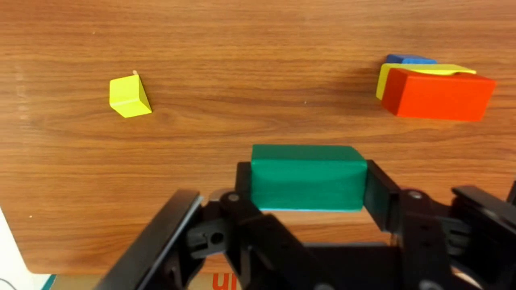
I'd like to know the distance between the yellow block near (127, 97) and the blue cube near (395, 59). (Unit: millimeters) approx. 245 millimeters
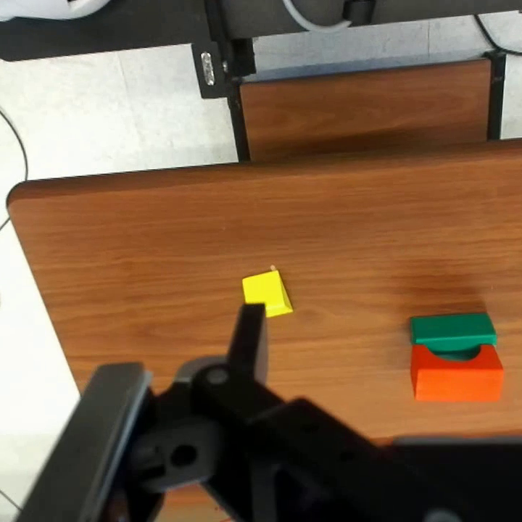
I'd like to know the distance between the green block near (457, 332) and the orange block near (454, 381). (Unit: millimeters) approx. 41 millimeters
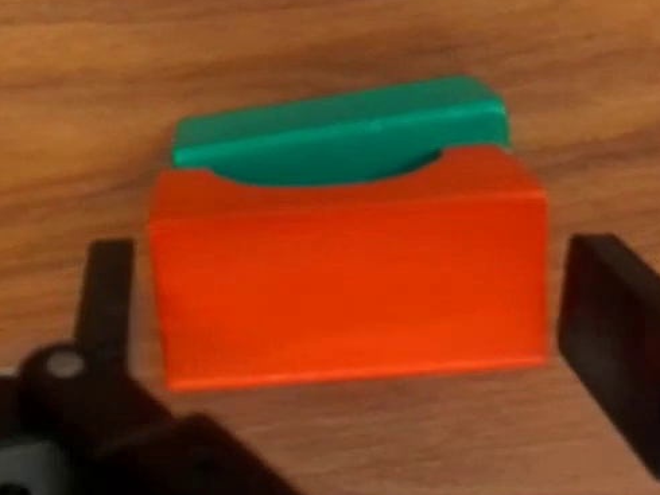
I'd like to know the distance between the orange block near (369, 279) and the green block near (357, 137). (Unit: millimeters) approx. 28 millimeters
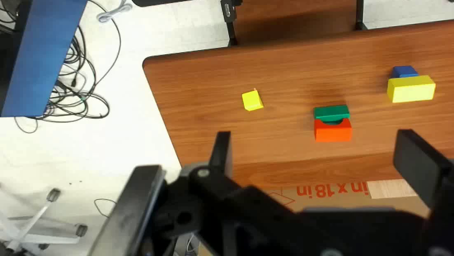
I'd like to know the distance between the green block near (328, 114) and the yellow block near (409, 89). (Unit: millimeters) approx. 140 millimeters
